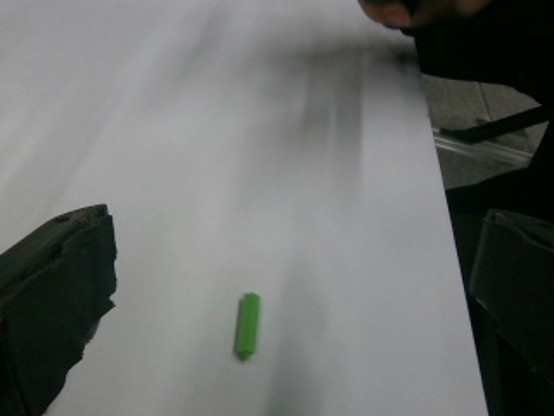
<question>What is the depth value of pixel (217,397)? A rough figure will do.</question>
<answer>approximately 13 centimetres</answer>
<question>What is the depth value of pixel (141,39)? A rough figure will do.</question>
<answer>approximately 25 centimetres</answer>
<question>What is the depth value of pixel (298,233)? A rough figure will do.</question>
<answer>approximately 18 centimetres</answer>
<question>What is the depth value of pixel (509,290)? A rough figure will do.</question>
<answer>approximately 8 centimetres</answer>
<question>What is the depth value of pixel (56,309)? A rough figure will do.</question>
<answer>approximately 7 centimetres</answer>
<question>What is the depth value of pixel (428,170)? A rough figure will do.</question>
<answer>approximately 23 centimetres</answer>
